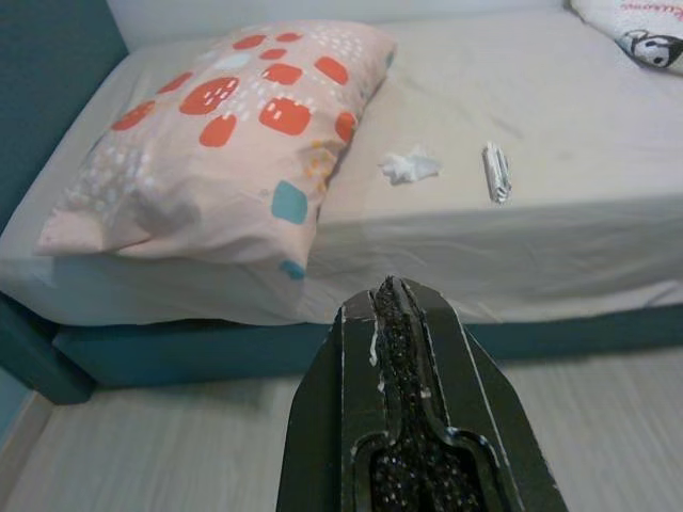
[request] What's farther from the viewpoint: the spot at pixel [423, 206] or the spot at pixel [459, 348]?
[reply] The spot at pixel [423, 206].
[request] Is the spot at pixel [367, 155] more in the foreground than the spot at pixel [502, 90]?
[reply] Yes.
[request] The spot at pixel [205, 143] to the spot at pixel [367, 155], how far, in mm?
[reply] 273mm.
[request] Can you tell how far the spot at pixel [120, 472] is from the camera, in mm?
[reply] 822mm.
[request] What's the distance from my viewpoint to the spot at pixel [310, 181], in mm?
[reply] 557mm.
